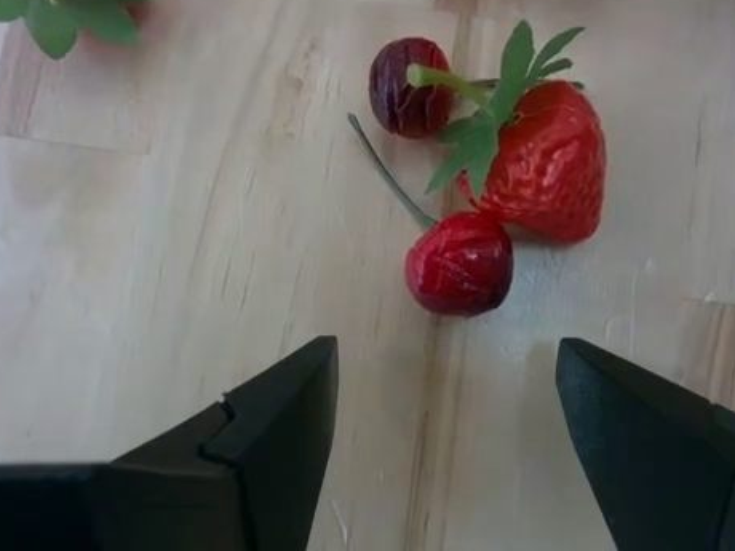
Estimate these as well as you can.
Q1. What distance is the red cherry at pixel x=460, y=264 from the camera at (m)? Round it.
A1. 0.11 m

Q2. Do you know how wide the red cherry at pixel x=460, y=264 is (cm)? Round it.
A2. 2 cm

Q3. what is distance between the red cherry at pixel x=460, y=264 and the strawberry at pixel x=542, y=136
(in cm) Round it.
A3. 3 cm

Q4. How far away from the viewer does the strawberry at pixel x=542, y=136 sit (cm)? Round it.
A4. 10 cm

